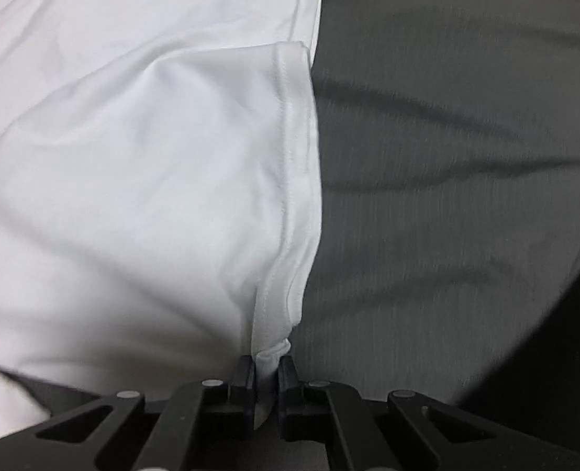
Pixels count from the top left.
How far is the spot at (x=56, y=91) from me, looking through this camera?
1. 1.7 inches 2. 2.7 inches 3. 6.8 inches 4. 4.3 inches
3

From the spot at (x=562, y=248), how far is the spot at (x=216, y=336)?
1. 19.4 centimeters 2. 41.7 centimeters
1

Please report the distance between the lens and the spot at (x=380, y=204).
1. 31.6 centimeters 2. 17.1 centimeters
2

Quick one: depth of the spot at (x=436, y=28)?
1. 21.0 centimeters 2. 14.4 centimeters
1

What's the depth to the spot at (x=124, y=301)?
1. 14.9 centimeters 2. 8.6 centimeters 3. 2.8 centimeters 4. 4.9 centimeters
1

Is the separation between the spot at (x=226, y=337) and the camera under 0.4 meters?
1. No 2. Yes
2

